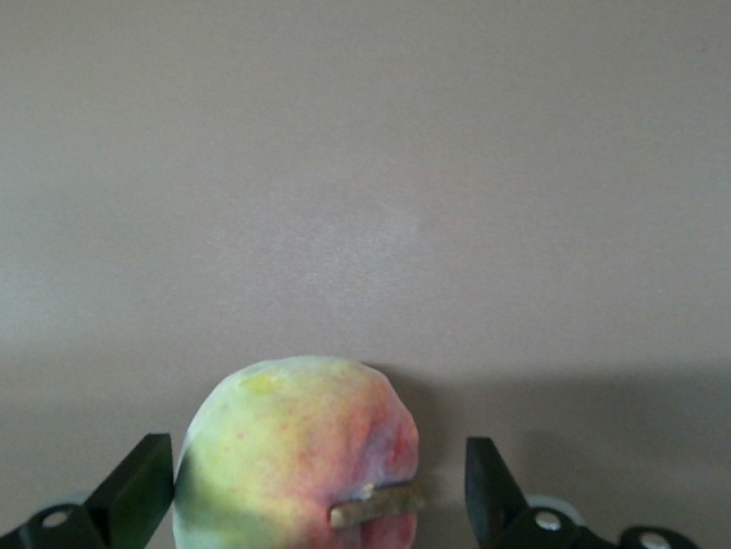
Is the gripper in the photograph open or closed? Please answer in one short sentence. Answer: The gripper is open.
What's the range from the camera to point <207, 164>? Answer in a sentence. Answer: The distance from the camera to point <207, 164> is 22 cm.
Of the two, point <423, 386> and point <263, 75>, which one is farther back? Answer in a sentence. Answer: Between point <423, 386> and point <263, 75>, the object deeper in the scene is point <263, 75>.
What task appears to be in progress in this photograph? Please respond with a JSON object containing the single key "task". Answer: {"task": "grasping a peach"}
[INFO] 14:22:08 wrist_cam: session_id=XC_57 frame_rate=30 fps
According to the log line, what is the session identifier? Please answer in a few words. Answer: XC_57
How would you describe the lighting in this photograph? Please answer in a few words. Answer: Dim, with soft shadows
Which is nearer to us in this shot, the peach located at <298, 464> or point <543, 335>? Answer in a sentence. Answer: Looking at the peach located at <298, 464> and point <543, 335>, what sits nearer the lens is the peach located at <298, 464>.
